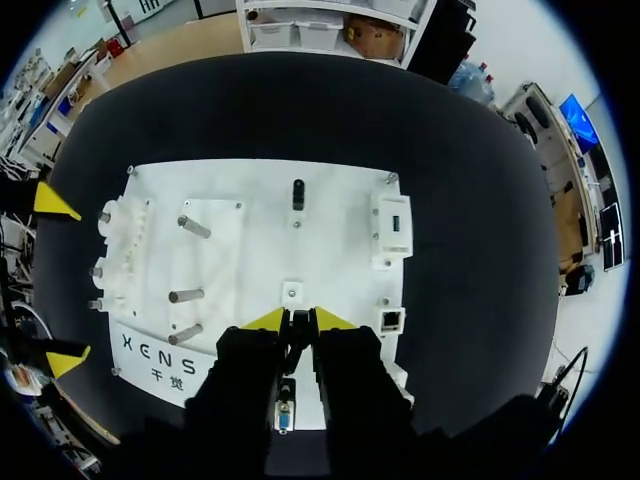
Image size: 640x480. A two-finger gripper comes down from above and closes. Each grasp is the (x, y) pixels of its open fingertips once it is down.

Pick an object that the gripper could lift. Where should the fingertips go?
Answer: [[357, 225], [414, 230]]

